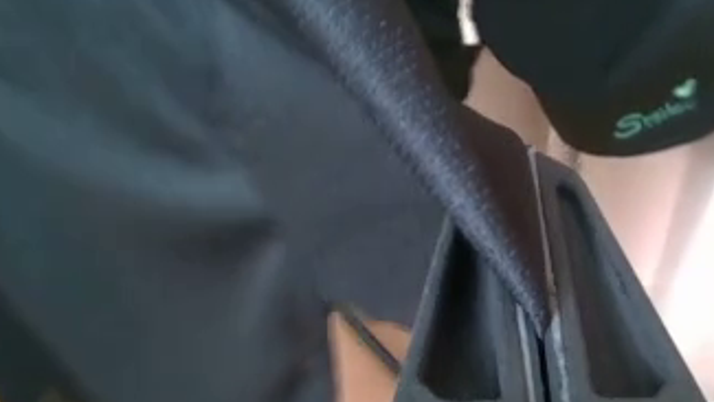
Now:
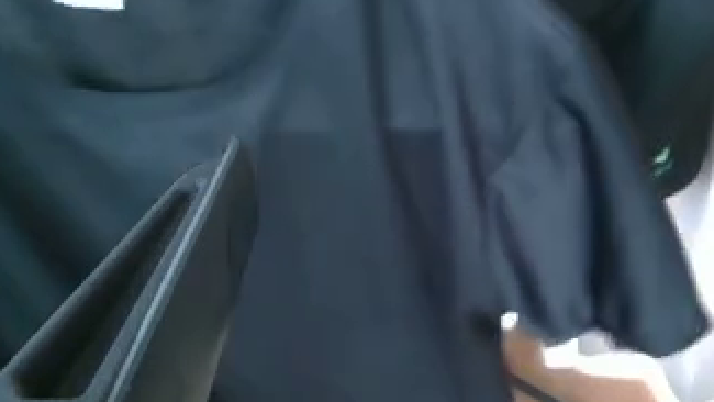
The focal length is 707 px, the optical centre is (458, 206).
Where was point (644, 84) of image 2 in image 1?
out of view
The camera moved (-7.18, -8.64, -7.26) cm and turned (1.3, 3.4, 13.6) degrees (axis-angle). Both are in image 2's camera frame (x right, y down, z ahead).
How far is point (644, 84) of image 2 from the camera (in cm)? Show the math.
Match in image 1: out of view, so can't triangulate
Depth by eye ≈ 68.3 cm
